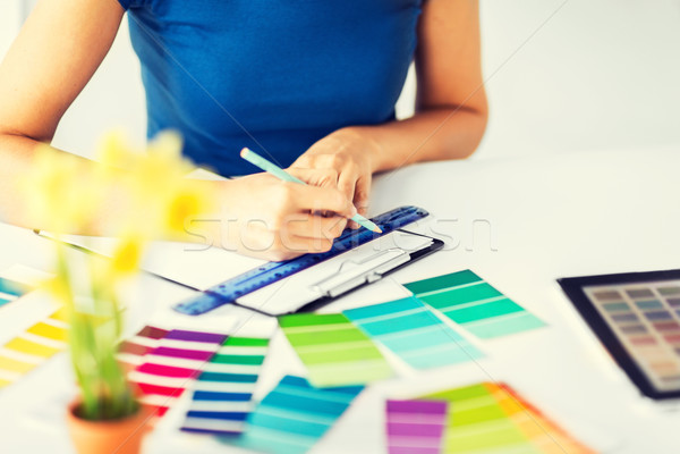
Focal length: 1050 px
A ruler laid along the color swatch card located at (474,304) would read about 13.6 centimetres.
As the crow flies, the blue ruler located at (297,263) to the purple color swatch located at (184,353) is 20.0 centimetres.
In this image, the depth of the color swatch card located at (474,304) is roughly 98.9 centimetres.
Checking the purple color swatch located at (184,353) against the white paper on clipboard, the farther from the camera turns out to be the white paper on clipboard.
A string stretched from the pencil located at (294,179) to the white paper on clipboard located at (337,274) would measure 12.6 centimetres.
